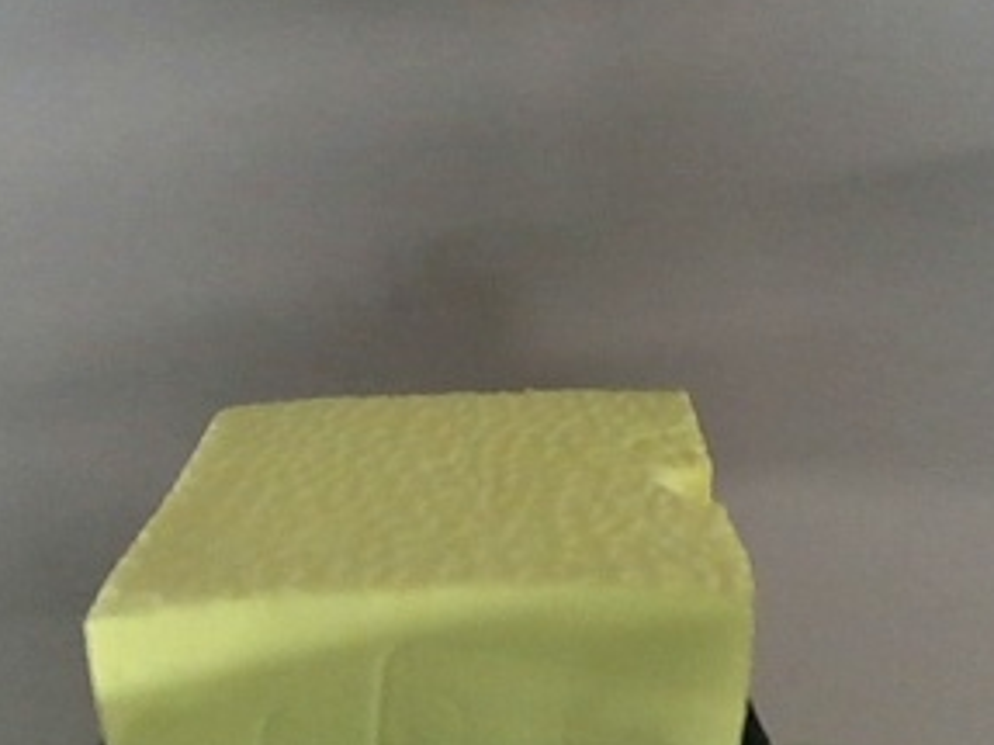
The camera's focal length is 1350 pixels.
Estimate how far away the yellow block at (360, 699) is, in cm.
11.7
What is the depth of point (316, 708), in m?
0.115
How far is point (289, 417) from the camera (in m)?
0.157
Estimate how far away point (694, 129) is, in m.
0.248
